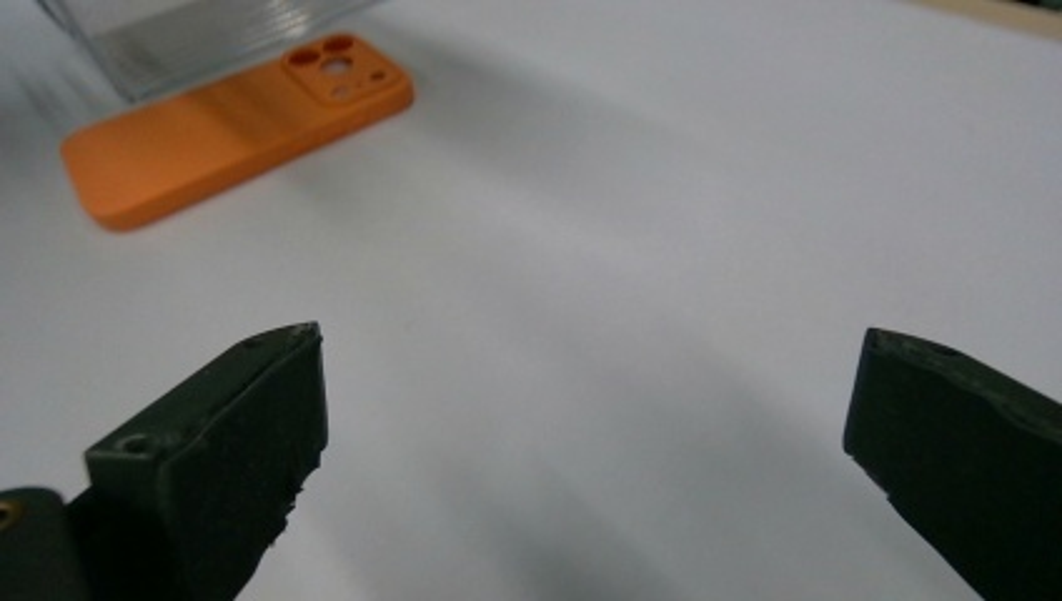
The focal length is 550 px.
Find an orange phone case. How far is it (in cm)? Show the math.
Pixel: (164, 156)
Opposite edges: (78, 190), (392, 65)
Size in the image = √((392 - 78)² + (190 - 65)²) = 338 px
Real size ≈ 14.9 cm
Distance = focal length × real size / size in the image = 550 × 14.9 / 338 = 24.2 cm
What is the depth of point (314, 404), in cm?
8.0
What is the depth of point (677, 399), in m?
0.172
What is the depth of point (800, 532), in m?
0.146
